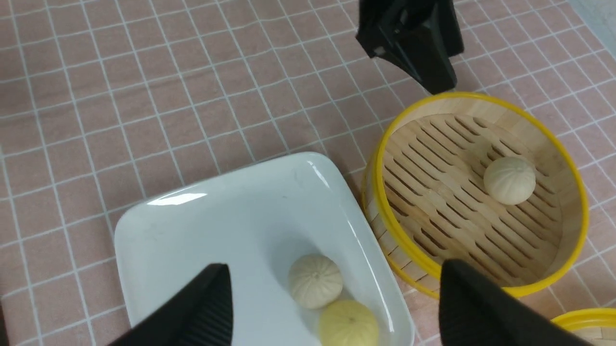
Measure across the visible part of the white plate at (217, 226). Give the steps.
Actual size ≈ 25.5 cm
Edges: (115, 248), (380, 248)
Size in the image = 380 − 115 = 265 px
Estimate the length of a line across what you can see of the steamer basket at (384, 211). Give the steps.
Actual size ≈ 23.1 cm
Edges: (361, 198), (585, 191)
Size in the image = √((585 − 361)² + (198 − 191)²) = 224 px
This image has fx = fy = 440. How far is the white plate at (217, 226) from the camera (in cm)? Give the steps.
Depth = focal length × actual size ÷ size in the image = 440 × 25.5 ÷ 265 = 42.3 cm
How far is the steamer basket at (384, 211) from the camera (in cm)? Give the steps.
Depth = focal length × actual size ÷ size in the image = 440 × 23.1 ÷ 224 = 45.4 cm
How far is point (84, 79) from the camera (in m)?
0.511
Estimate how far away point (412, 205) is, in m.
0.465
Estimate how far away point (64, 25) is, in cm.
54.0
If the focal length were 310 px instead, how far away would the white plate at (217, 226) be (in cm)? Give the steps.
Depth = focal length × actual size ÷ size in the image = 310 × 25.5 ÷ 265 = 29.8 cm
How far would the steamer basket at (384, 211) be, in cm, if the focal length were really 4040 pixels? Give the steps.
Depth = focal length × actual size ÷ size in the image = 4040 × 23.1 ÷ 224 = 416.6 cm
